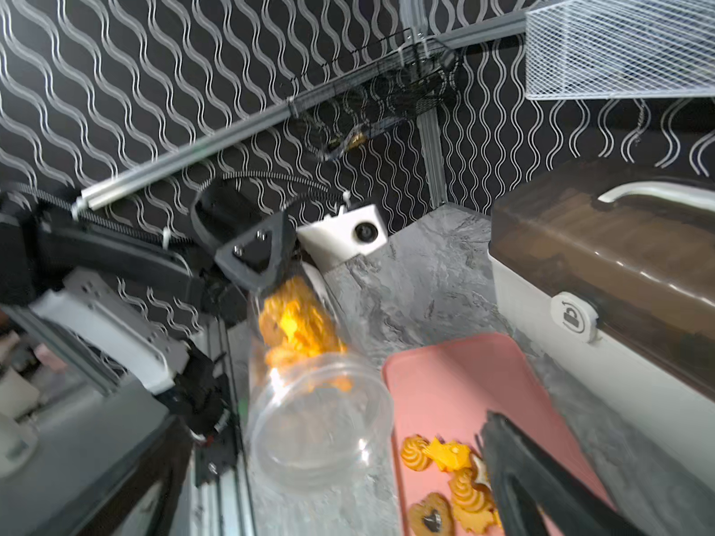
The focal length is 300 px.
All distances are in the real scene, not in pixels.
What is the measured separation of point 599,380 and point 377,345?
1.057ft

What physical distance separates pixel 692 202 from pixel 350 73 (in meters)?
0.61

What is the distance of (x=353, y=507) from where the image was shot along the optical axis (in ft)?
1.29

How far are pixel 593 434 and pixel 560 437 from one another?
0.04 meters

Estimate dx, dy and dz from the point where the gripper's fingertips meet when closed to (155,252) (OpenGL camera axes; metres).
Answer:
(-0.224, 0.066, -0.229)

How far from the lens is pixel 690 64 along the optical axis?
0.30 meters

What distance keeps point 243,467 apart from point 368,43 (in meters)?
0.84

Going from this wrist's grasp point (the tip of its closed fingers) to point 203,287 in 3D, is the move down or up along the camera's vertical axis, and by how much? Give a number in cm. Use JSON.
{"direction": "up", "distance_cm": 2.8}

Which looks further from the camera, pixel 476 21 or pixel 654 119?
pixel 476 21

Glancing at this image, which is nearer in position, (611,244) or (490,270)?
(611,244)

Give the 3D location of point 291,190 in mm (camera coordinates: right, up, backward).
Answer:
(-171, 186, -751)

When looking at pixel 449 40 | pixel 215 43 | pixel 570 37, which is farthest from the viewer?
pixel 449 40

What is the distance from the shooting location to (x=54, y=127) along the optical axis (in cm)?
49.1

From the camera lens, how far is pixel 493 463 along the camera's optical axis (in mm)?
94

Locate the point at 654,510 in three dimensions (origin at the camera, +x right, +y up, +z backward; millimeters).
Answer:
(297, -227, -328)

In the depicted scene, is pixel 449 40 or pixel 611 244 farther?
pixel 449 40

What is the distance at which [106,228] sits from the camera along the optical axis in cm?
31.3

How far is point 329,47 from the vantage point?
2.151 feet

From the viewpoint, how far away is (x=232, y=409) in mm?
558

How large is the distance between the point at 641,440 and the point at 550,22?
1.551ft

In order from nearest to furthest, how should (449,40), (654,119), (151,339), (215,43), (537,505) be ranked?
(537,505)
(151,339)
(654,119)
(215,43)
(449,40)

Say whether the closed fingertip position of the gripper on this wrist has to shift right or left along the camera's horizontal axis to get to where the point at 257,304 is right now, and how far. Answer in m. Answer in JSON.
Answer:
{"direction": "left", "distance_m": 0.058}

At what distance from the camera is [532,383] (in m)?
0.45

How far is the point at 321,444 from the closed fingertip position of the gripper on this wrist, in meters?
0.04

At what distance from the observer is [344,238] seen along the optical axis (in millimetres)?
270

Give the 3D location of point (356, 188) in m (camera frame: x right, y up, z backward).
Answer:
(-0.007, 0.210, -0.842)

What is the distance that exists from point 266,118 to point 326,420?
0.65m
